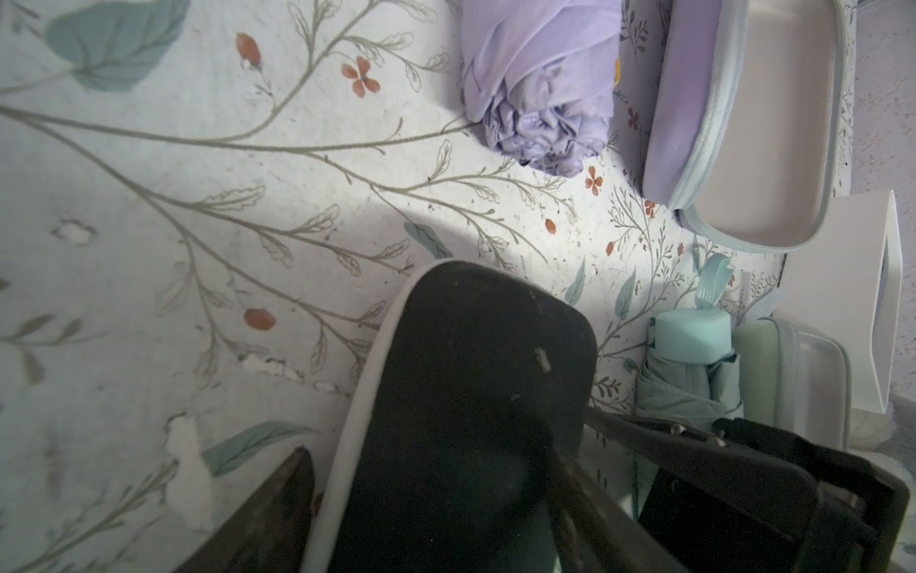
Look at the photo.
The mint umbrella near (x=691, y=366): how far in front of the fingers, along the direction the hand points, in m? About 0.078 meters.
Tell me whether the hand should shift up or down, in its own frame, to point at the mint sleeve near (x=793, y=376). Down.
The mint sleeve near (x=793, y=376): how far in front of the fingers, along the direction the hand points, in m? About 0.101 meters.
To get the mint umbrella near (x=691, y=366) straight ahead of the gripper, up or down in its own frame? Down.
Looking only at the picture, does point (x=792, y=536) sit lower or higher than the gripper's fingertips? Lower.
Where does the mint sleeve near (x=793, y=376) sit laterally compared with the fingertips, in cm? Right by 23.9 centimeters.
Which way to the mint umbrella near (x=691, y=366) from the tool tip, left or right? Right.
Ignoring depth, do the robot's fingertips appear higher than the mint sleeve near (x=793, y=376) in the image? No.
